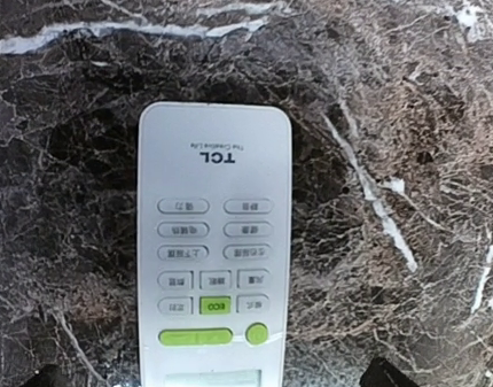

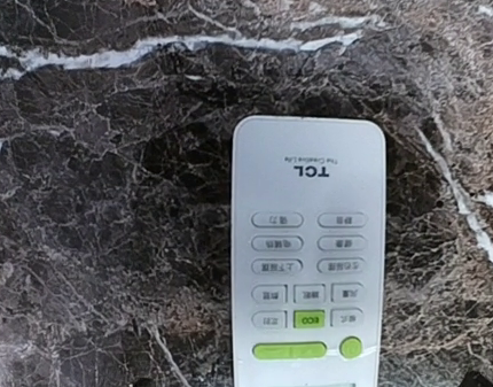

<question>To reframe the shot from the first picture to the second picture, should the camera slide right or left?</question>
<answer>left</answer>
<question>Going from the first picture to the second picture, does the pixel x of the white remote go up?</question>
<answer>yes</answer>
